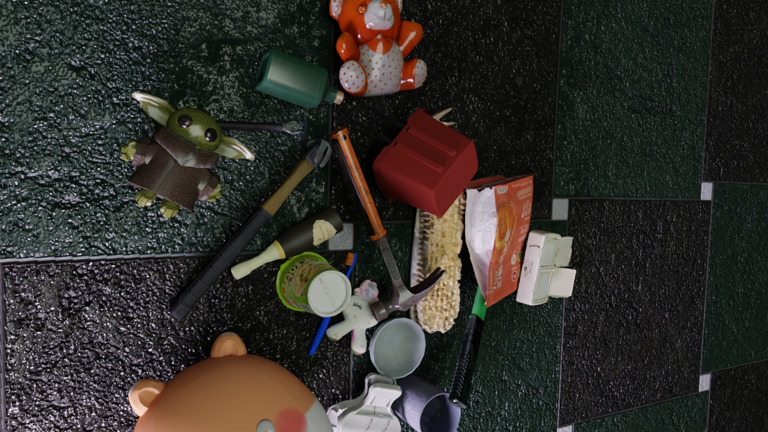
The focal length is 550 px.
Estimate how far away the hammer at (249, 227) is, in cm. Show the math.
Opposite edges: (327, 141), (175, 317)
True span parallel to the image plane ≈ 34.0 cm
Span in the image = √((327 − 175)² + (317 − 141)²) = 233 px
Depth = focal length × true span / span in the image = 550 × 34.0 / 233 = 80.3 cm
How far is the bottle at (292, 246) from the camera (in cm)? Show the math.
Opposite edges: (231, 274), (339, 216)
True span parallel to the image plane ≈ 18.9 cm
Span in the image = √((339 − 231)² + (274 − 216)²) = 123 px
Depth = focal length × true span / span in the image = 550 × 18.9 / 123 = 84.5 cm
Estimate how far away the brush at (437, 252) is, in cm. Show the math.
Opposite edges: (453, 203), (446, 331)
True span parallel to the image plane ≈ 23.0 cm
Span in the image = √((453 − 446)² + (331 − 203)²) = 128 px
Depth = focal length × true span / span in the image = 550 × 23.0 / 128 = 98.8 cm
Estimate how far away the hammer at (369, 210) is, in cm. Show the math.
Opposite edges: (342, 127), (387, 316)
True span parallel to the image plane ≈ 31.0 cm
Span in the image = √((387 − 342)² + (316 − 127)²) = 194 px
Depth = focal length × true span / span in the image = 550 × 31.0 / 194 = 87.9 cm
